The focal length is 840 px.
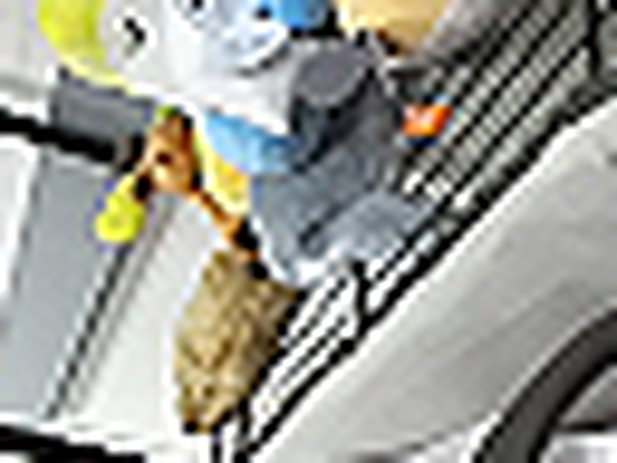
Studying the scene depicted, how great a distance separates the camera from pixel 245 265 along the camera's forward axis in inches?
25.05

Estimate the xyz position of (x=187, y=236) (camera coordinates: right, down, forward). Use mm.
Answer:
(-152, 7, 1082)

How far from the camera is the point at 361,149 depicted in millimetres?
482

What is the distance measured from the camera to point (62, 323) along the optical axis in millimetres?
1215

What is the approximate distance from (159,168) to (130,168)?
54 mm

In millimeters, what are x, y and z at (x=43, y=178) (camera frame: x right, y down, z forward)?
(-292, -57, 950)

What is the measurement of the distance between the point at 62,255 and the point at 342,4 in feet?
2.503

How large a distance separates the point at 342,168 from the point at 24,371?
3.379ft

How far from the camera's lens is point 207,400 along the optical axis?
2.141 ft

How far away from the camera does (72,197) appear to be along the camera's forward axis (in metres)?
0.972

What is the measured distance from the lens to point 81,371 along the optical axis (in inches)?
54.65

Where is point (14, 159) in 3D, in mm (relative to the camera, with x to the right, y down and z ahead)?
(-327, -80, 964)

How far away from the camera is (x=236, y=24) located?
42.8cm

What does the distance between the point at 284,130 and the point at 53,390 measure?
111.3cm

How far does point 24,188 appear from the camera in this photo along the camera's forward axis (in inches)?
39.34

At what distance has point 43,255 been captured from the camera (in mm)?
1079
